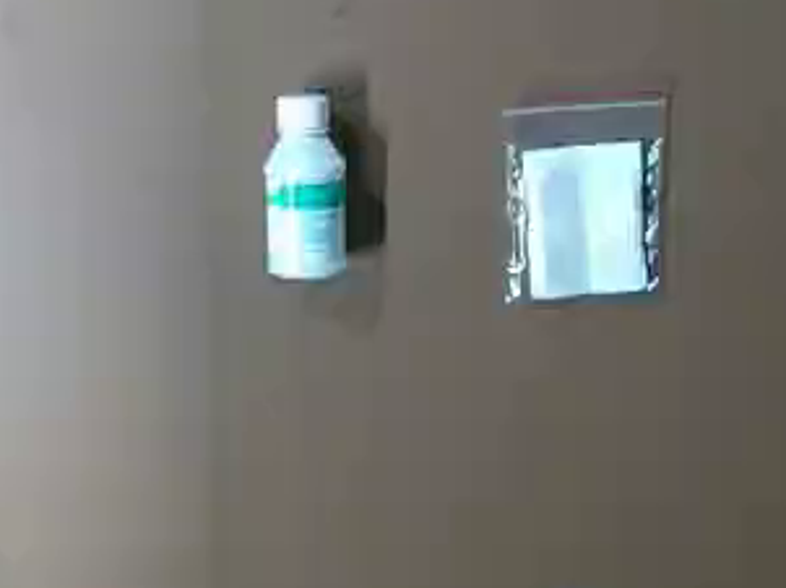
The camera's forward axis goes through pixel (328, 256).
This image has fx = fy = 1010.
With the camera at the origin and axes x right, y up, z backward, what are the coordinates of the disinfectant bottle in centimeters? (-1.2, 4.8, -54.9)
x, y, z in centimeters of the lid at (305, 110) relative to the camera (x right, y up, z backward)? (-1.3, 8.0, -55.3)
